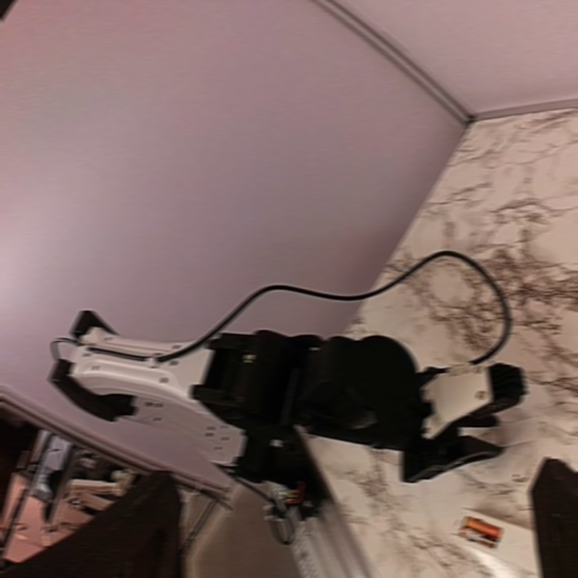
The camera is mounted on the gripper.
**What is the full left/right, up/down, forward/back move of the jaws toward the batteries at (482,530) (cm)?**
right: 12.5 cm, then down: 27.1 cm, then forward: 13.5 cm

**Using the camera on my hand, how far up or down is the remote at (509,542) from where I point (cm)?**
down: 25.2 cm

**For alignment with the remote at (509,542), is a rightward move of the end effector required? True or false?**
true

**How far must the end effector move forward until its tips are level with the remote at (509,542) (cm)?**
10.8 cm

